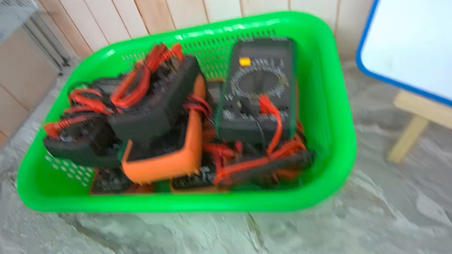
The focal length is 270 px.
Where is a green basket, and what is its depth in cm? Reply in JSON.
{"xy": [55, 184], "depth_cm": 32.9}
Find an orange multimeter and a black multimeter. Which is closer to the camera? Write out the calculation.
Orange multimeter: at (167, 158), depth ≈ 27.0 cm
Black multimeter: at (260, 73), depth ≈ 31.5 cm
Compare the depths: 27.0 < 31.5
Answer: orange multimeter
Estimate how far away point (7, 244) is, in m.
0.40
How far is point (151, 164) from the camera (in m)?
0.27
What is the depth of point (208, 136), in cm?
31.1
